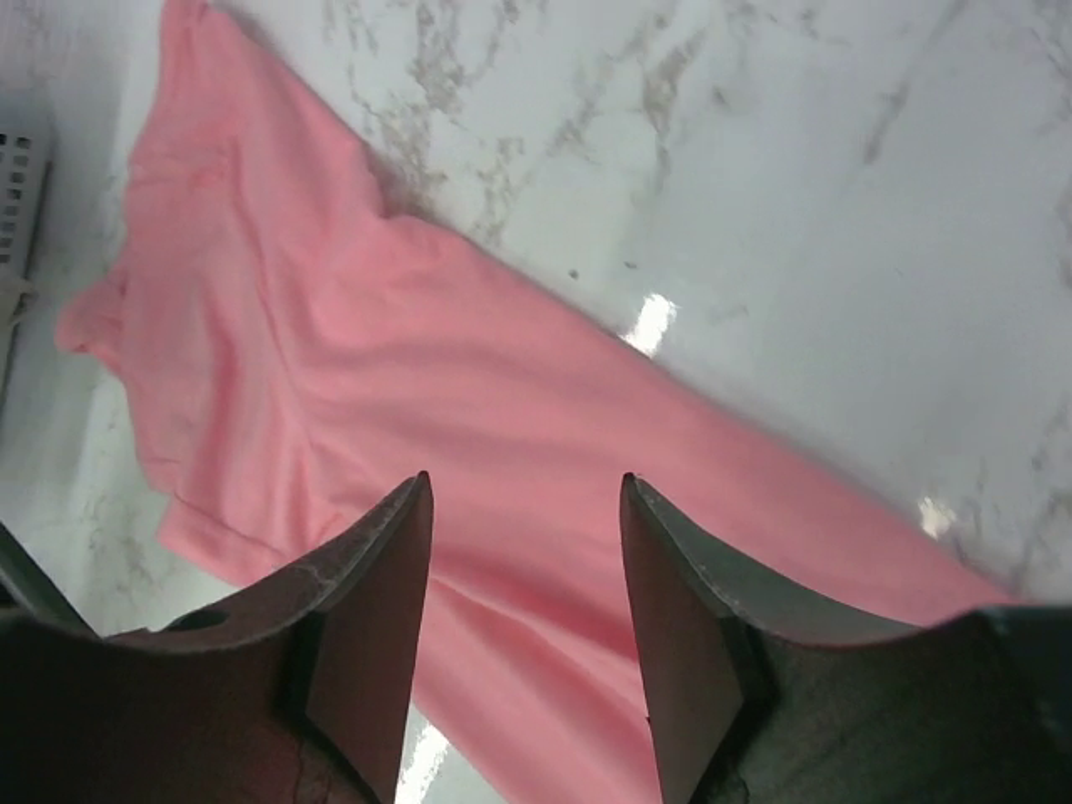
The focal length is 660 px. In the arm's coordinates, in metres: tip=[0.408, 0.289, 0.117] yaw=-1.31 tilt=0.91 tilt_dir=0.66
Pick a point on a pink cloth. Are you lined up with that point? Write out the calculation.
Pink cloth: at (314, 347)
Where the gripper would land if lowered straight down: (652, 447)
Offset right in the picture: about -0.147 m
Offset up in the picture: about 0.039 m
Picture right, in the arm's axes = (cos(yaw), sin(yaw)) = (cos(-1.31), sin(-1.31)) = (0.258, -0.966)
Picture up, in the arm's axes = (-sin(yaw), cos(yaw)) = (0.966, 0.258)
Move = offset right * picture right + offset up * picture up = -0.147 * (0.258, -0.966) + 0.039 * (0.966, 0.258) = (0.000, 0.152) m
Goal = tip + move = (0.408, 0.289) + (0.000, 0.152) = (0.408, 0.441) m
Length of the move = sqrt(0.000^2 + 0.152^2) = 0.152 m
Lined up (within 0.02 m)? 0.152 >= 0.02, so no
